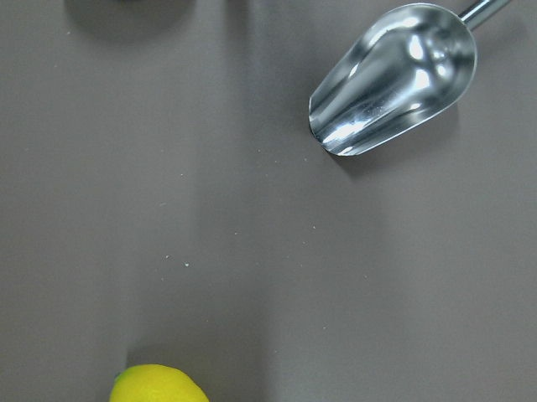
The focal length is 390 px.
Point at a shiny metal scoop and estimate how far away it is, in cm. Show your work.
Pixel: (409, 69)
Edges: (370, 27), (448, 106)
Size in the image = sqrt((448 - 370)**2 + (106 - 27)**2) = 111 px
Physical size ~ 9.4 cm
Depth = focal length * physical size / size in the image = 390 * 9.4 / 111 = 33.0 cm
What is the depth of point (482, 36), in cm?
36.3
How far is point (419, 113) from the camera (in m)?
0.327
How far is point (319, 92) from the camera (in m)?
0.341
